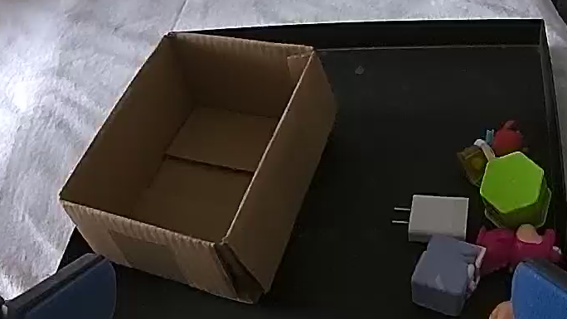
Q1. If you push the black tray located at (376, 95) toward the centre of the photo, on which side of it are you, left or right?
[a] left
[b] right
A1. [b]

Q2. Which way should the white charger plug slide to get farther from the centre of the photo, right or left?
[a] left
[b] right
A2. [b]

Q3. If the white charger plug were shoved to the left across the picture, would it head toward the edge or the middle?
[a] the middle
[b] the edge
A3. [a]

